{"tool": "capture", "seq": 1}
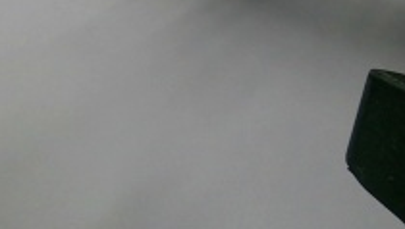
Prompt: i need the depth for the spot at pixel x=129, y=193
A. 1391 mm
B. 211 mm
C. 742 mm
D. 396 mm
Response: B

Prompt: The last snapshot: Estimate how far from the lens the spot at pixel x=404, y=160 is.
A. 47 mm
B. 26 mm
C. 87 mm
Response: C

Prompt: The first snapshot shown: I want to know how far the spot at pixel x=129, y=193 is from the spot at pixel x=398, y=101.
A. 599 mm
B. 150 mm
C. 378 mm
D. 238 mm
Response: B

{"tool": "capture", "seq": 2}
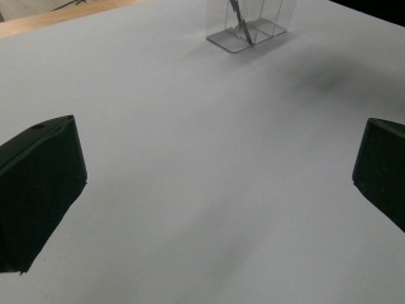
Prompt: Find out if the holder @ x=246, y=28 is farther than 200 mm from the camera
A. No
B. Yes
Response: B

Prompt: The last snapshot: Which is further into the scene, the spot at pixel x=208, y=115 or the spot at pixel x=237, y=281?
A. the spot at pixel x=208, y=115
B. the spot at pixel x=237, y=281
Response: A

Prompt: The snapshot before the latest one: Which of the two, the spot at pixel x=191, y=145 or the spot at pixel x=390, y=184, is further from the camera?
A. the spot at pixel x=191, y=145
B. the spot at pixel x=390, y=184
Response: A

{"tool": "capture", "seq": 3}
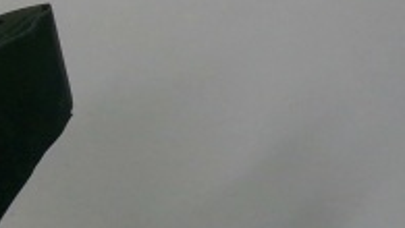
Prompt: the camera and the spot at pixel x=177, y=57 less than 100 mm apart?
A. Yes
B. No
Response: B

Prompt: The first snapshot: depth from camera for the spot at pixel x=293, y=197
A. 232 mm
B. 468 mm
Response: A

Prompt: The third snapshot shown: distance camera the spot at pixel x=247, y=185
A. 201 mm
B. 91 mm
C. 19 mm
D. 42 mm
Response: A

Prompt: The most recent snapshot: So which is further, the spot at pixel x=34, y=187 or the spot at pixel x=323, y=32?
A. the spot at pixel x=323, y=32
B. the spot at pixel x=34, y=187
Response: A

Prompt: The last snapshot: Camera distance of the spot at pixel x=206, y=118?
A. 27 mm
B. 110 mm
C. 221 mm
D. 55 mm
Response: C

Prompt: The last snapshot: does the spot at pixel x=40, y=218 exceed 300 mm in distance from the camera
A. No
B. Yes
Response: A

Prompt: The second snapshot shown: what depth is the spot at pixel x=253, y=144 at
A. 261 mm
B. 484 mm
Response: A

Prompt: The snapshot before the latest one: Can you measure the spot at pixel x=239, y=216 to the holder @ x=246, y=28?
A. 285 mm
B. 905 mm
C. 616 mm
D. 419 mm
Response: A

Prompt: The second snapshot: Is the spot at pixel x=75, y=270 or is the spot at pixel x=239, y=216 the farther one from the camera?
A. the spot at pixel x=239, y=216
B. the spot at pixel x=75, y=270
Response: A

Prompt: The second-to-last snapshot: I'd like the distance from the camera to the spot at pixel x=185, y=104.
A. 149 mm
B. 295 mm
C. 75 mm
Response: B

